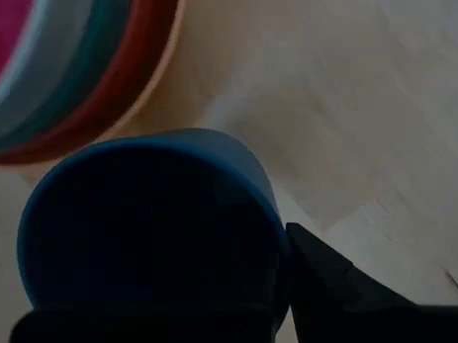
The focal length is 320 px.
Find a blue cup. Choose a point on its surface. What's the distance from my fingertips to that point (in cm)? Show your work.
Where the fingertips would meet: pixel (280, 234), depth ≈ 10.9 cm
Blue cup: pixel (151, 230), depth ≈ 14.8 cm
Forward = object depth - fingertip depth = 14.8 - 10.9 = 3.9 cm
Right of the fingertips ≈ -5.5 cm
Down from the fingertips ≈ 0.5 cm
Distance = √(forward² + right² + down²) = √(3.9² + (-5.5)² + 0.5²) = 6.8 cm
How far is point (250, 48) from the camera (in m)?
0.18
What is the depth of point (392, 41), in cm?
17.3
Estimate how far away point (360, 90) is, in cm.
18.0
